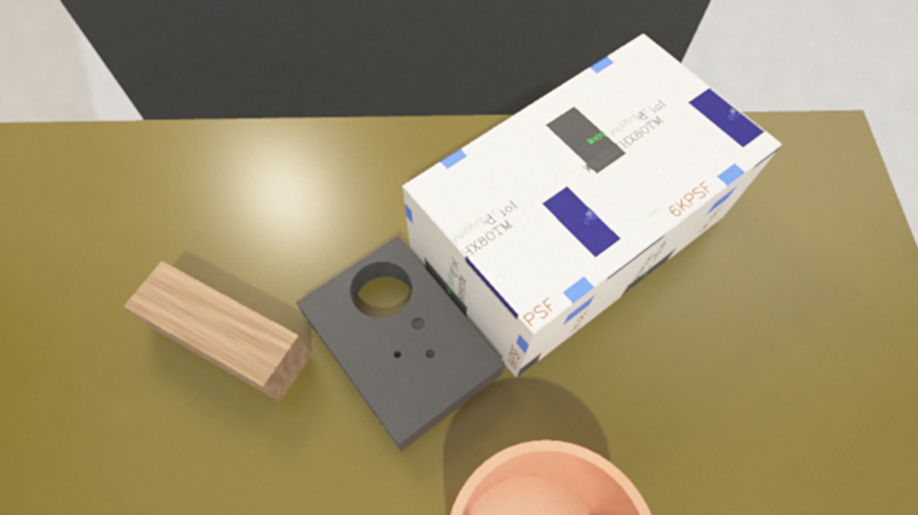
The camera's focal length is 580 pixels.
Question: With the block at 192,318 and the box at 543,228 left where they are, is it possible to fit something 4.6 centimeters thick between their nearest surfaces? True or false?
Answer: True.

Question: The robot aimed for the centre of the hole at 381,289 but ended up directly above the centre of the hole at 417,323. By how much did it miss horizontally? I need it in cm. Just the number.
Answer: 3.3

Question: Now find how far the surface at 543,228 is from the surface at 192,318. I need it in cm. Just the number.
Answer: 21.4

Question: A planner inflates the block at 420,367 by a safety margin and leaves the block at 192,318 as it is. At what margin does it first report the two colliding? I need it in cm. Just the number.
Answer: 1.0

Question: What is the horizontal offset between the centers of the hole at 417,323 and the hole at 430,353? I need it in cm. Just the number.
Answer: 2.1

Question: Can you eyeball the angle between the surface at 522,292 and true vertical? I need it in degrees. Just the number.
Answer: 90

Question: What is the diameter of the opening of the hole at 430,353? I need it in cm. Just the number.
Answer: 0.5

